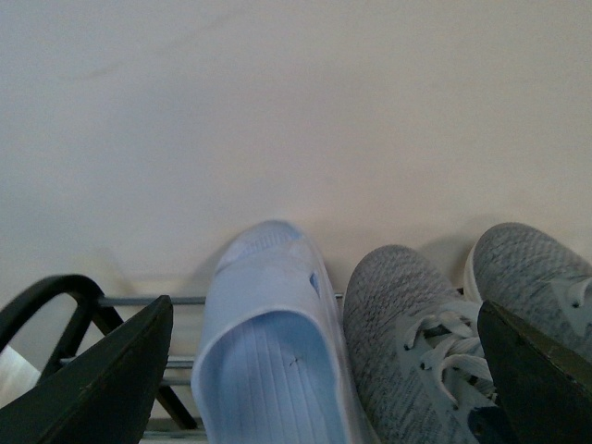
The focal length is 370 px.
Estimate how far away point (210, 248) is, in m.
0.332
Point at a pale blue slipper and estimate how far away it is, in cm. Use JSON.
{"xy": [269, 343], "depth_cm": 25.0}
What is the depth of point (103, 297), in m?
0.323
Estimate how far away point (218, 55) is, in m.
0.224
